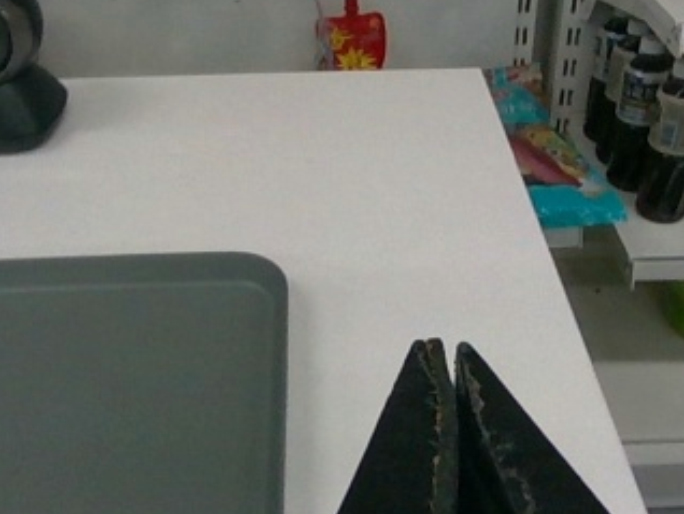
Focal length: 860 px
Operator: How far back from the lens is the spot at pixel column 35, row 435?
Robot: 42.1 cm
Operator: How far off is the spot at pixel column 667, row 91 from the spot at pixel column 586, row 84?
Robot: 25.1 cm
Operator: Need to know the nearer one: the spot at pixel column 132, row 125 or the spot at pixel column 667, row 91.
Robot: the spot at pixel column 132, row 125
